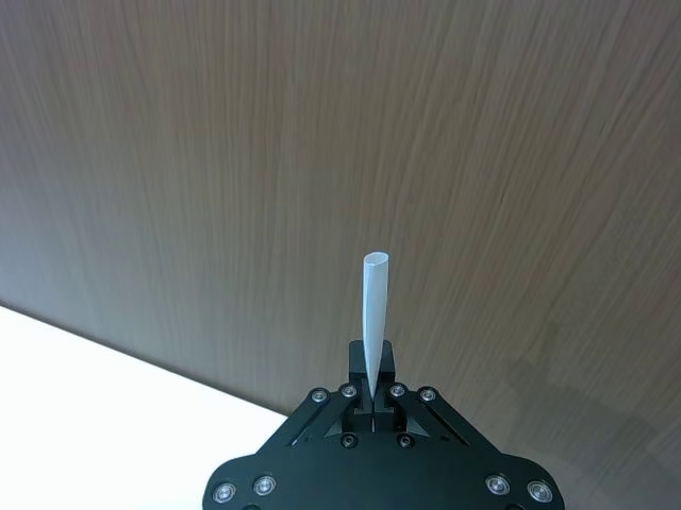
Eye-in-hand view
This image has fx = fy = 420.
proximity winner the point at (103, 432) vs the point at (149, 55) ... The point at (149, 55)
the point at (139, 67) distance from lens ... 27.3 cm
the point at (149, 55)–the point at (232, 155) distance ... 8.0 cm
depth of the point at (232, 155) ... 28.8 cm
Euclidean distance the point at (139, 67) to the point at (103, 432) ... 33.0 cm
